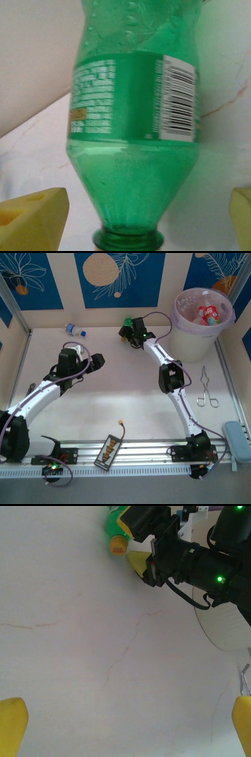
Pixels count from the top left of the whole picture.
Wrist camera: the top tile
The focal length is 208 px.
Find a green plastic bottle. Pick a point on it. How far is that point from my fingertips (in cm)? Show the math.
Where the fingertips would meet: pixel (149, 198), depth ≈ 9.4 cm
Green plastic bottle: pixel (136, 104), depth ≈ 7.4 cm
Ahead = object depth - fingertip depth = 7.4 - 9.4 = -2.0 cm
Right of the fingertips ≈ -0.5 cm
Down from the fingertips ≈ -4.1 cm
Straight-line distance = sqrt(ahead^2 + right^2 + down^2) = sqrt((-2.0)^2 + (-0.5)^2 + (-4.1)^2) = 4.6 cm
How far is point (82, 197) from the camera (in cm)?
17.0
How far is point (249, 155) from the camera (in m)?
0.10
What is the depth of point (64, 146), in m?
0.20
